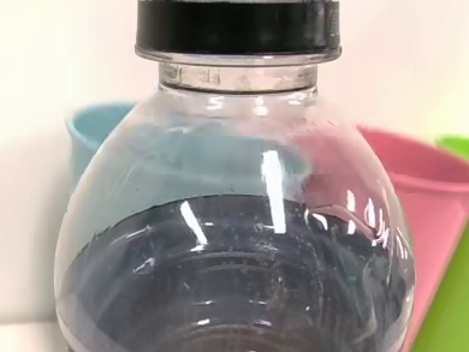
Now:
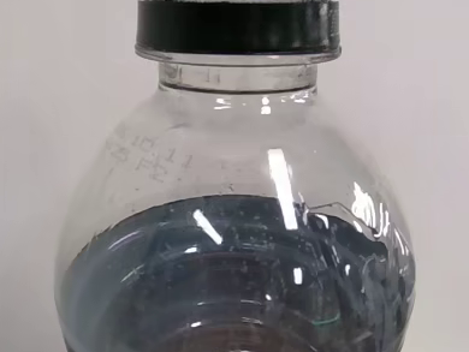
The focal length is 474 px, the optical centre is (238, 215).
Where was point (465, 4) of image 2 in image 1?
out of view
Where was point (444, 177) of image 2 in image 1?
out of view
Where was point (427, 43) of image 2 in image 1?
out of view
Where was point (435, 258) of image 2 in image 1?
out of view
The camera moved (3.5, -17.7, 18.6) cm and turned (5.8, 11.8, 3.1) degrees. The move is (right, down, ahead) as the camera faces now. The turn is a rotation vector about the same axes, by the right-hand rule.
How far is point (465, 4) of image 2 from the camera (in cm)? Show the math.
Match in image 1: out of view, so can't triangulate
Estimated depth ≈ 34.2 cm
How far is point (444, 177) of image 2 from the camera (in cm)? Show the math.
Match in image 1: out of view, so can't triangulate
Estimated depth ≈ 37.7 cm
